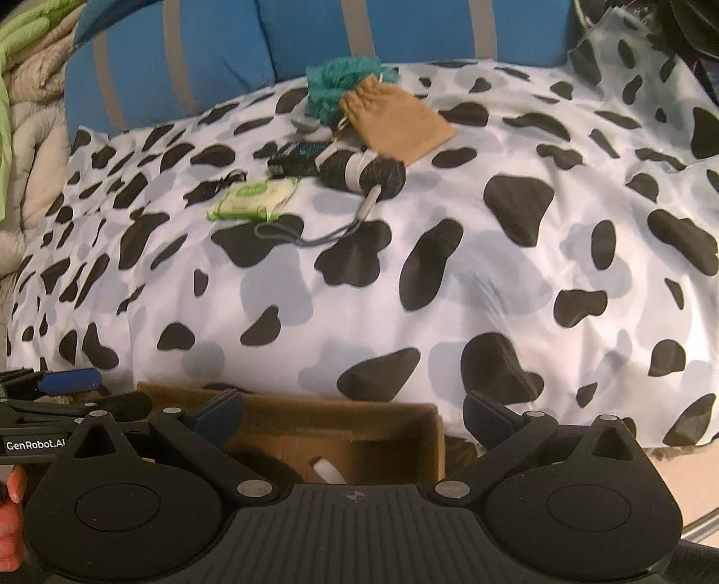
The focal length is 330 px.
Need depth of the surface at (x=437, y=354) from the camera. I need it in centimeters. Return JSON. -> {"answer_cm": 24.4}
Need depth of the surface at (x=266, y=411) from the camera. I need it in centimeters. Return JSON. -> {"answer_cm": 23.8}
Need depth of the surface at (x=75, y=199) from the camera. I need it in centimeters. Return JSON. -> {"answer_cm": 54.0}
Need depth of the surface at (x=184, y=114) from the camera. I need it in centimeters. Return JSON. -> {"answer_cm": 59.3}
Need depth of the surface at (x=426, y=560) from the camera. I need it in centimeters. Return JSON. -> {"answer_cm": 4.0}
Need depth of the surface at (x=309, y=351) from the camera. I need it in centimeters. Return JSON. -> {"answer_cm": 26.0}
